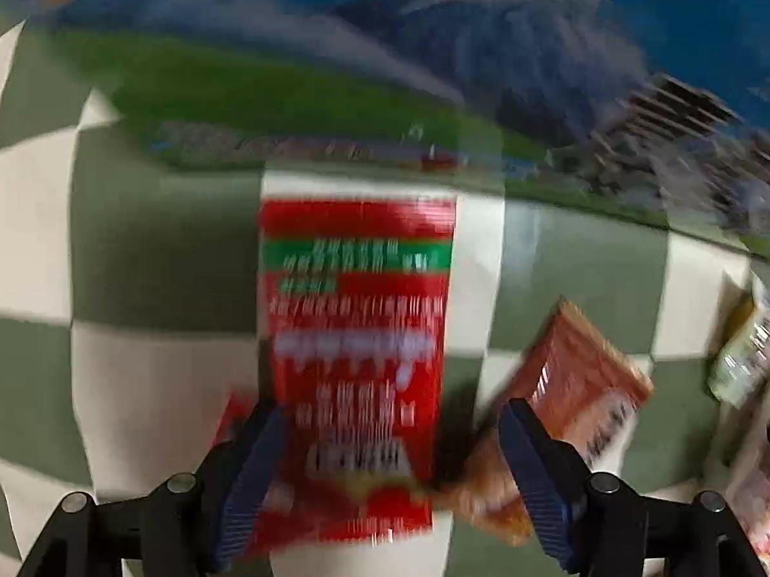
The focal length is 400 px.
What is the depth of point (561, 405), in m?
0.126
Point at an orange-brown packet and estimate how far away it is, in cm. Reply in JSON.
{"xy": [582, 397], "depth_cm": 12.7}
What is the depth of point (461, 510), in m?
0.126
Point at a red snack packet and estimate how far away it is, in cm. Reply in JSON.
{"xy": [356, 365], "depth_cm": 11.7}
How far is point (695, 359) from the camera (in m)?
0.136
